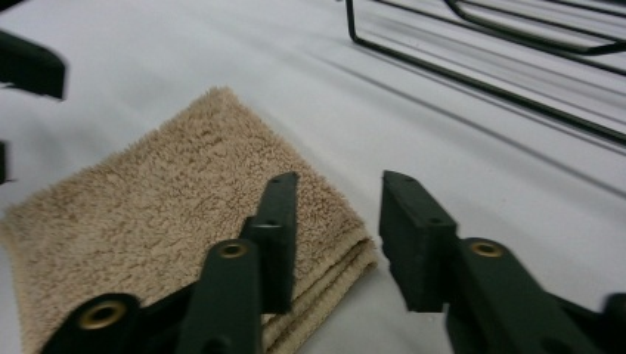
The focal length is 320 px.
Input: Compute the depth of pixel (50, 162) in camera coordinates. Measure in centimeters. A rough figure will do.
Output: approximately 20 centimeters
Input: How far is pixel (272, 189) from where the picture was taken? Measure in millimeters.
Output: approximately 91 millimeters
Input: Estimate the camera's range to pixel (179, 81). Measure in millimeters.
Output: approximately 223 millimeters
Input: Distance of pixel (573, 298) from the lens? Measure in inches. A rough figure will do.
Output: approximately 4 inches
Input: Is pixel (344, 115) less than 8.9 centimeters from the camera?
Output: no
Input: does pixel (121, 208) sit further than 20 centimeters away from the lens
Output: no
